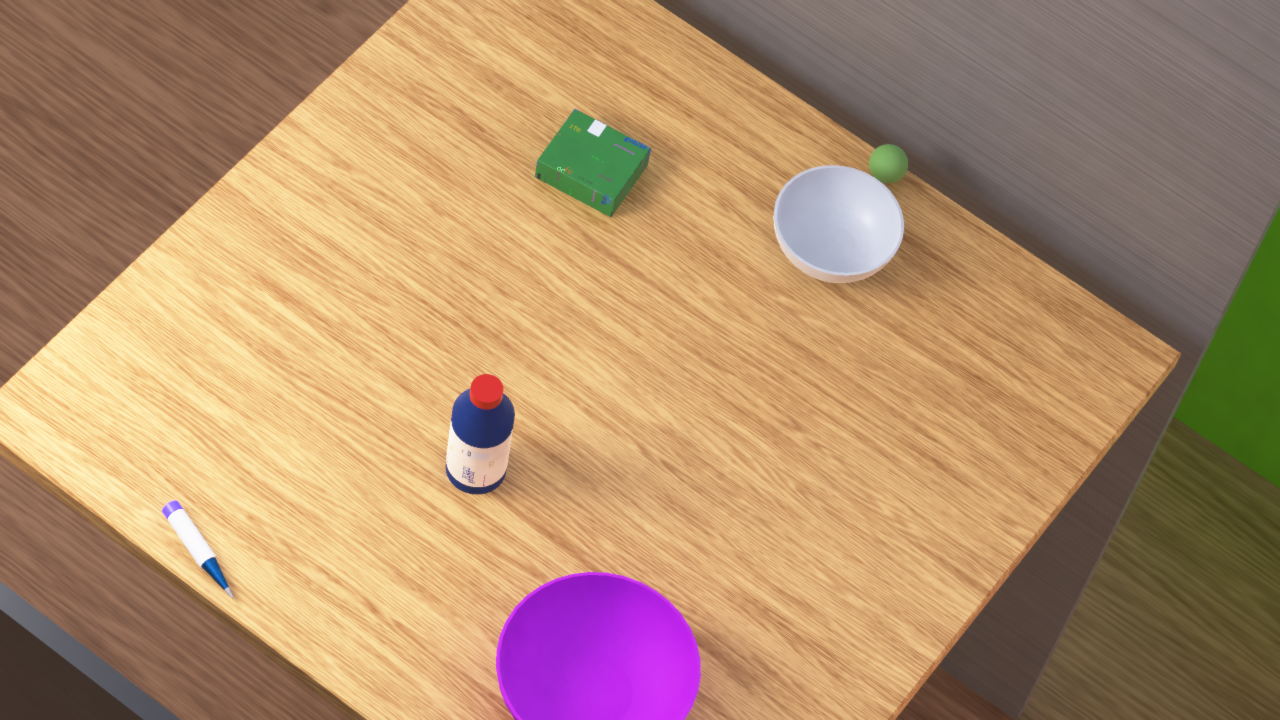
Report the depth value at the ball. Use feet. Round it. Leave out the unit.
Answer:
11
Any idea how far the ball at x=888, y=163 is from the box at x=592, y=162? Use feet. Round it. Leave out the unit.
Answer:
1
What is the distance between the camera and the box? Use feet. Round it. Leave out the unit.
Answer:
10
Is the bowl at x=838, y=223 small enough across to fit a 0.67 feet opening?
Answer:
Yep
